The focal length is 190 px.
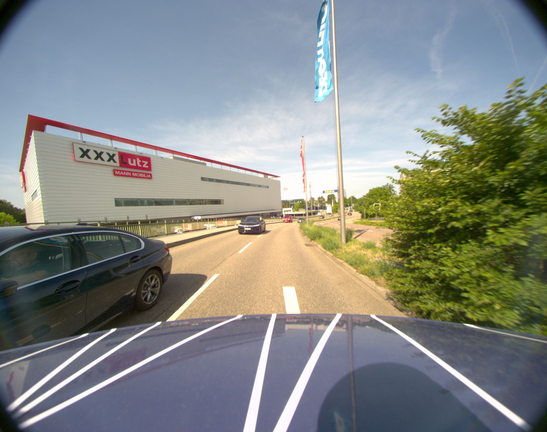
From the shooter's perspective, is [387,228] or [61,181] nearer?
[387,228]

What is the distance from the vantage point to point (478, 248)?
216 cm

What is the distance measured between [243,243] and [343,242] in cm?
589

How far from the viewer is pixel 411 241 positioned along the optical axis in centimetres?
258

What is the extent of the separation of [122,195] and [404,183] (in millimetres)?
71104

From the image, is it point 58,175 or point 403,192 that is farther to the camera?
point 58,175

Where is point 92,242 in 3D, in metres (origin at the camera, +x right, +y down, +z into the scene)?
(-2.45, 0.32, 2.58)

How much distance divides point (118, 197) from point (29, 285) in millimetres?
68489

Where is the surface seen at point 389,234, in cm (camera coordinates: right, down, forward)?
(176, 24, 293)

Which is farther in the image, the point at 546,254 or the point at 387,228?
the point at 387,228

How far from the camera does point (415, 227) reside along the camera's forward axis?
2.41m

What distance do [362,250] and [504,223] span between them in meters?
5.47

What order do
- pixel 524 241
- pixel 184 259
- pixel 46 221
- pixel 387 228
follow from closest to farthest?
pixel 524 241
pixel 387 228
pixel 184 259
pixel 46 221

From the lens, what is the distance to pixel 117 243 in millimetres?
2899

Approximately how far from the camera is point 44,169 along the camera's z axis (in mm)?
43284

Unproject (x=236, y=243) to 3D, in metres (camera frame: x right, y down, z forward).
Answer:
(-2.34, 1.52, 11.65)

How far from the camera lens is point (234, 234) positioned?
1744cm

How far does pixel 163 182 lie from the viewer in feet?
220

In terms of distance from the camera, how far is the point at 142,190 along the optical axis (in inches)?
2396

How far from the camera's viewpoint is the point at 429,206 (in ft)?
8.26

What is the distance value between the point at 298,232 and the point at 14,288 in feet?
61.4

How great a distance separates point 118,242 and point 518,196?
16.6 feet

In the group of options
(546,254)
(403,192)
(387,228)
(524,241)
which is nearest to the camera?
(546,254)
